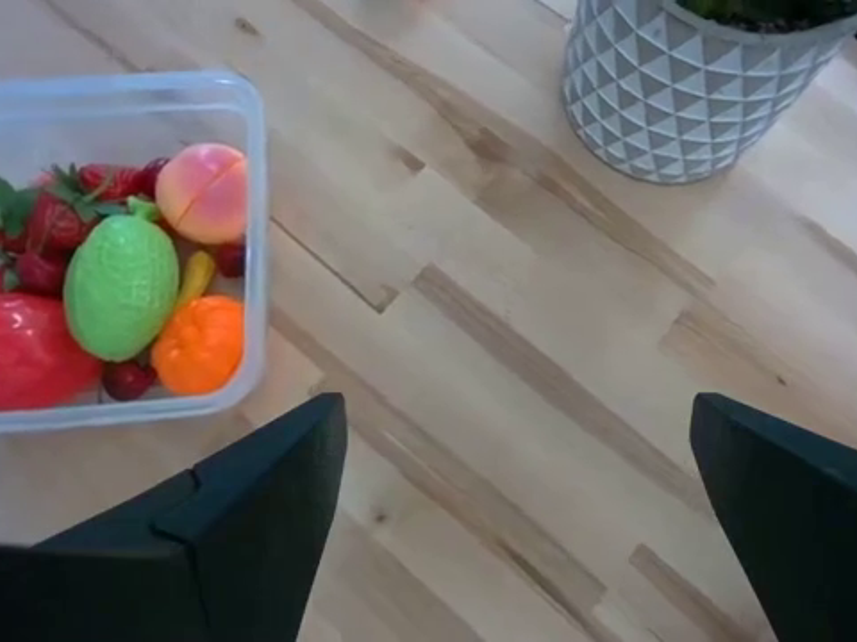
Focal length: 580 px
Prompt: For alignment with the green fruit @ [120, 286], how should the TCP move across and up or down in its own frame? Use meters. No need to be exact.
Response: Left: 0.17 meters and down: 0.02 meters

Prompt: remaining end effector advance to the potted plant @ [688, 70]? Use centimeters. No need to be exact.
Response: 19 centimeters

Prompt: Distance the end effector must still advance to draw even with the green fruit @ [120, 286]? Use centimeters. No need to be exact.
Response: 15 centimeters

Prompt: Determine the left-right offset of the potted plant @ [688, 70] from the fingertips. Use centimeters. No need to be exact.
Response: Right: 8 centimeters

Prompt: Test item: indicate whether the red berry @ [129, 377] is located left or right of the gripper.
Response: Left

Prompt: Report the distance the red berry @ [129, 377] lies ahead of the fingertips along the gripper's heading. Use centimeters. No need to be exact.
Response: 16 centimeters

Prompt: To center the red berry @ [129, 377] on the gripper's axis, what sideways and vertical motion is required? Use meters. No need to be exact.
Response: Left: 0.19 meters and down: 0.07 meters

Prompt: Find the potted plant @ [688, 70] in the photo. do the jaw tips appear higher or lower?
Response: Lower

